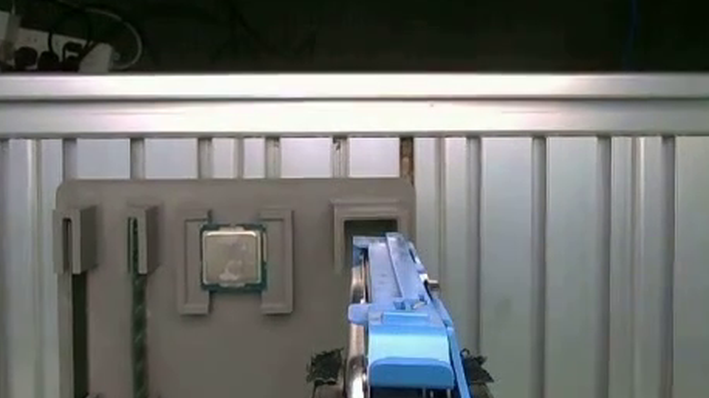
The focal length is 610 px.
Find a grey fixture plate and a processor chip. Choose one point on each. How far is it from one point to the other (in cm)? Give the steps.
Grey fixture plate: at (119, 217), depth ≈ 34.3 cm
Processor chip: at (231, 259), depth ≈ 34.1 cm
Gap in the image plane ≈ 6.7 cm
Depth gap = 34.3 − 34.1 = 0.2 cm
Straight-line distance = √(gap in the image plane² + depth gap²) = √(6.7² + 0.2²) = 6.7 cm
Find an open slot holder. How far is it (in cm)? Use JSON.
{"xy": [369, 223], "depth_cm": 33.9}
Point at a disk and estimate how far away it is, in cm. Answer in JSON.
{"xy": [403, 338], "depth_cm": 12.8}
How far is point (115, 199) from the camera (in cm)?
34.7
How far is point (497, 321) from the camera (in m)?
0.366
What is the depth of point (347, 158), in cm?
36.2
